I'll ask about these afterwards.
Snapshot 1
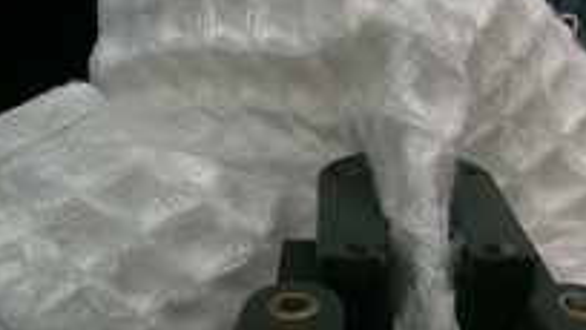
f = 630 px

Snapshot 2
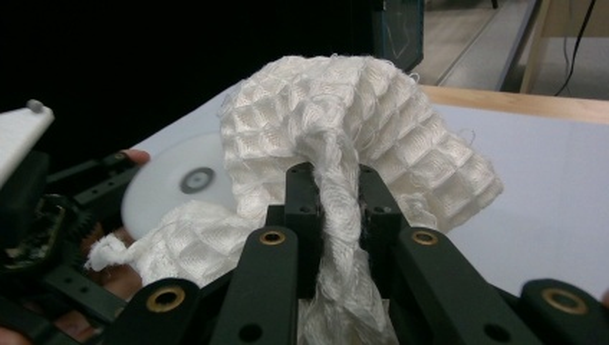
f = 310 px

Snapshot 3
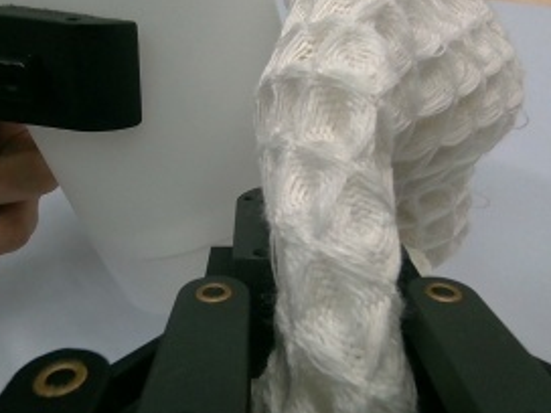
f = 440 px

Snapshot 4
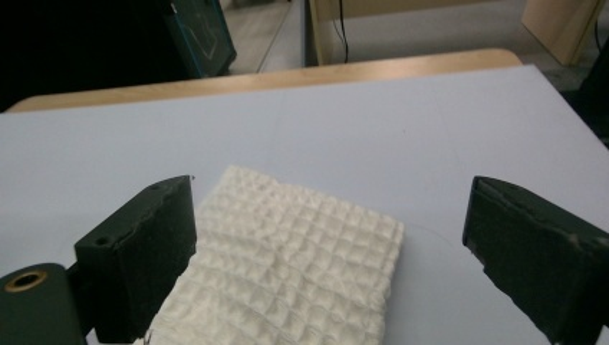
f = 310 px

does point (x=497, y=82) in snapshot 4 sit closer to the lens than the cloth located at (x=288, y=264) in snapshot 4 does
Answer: No
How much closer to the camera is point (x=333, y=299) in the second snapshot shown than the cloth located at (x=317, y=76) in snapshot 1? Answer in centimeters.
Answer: 2.9 centimetres
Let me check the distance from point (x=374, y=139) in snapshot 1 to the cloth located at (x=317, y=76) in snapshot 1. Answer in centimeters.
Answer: 1.9 centimetres
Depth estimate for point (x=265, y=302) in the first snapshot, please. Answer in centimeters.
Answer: 7.1 centimetres
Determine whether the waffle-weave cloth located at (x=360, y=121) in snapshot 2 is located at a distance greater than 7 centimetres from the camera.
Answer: Yes
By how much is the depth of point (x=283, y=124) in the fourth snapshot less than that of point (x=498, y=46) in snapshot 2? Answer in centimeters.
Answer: 166.9 centimetres
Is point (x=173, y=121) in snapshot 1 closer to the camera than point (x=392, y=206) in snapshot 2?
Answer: No
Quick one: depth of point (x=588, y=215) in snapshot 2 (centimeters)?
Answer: 23.5 centimetres
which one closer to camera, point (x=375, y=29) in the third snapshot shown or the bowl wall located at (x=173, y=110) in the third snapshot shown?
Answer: Point (x=375, y=29) in the third snapshot shown
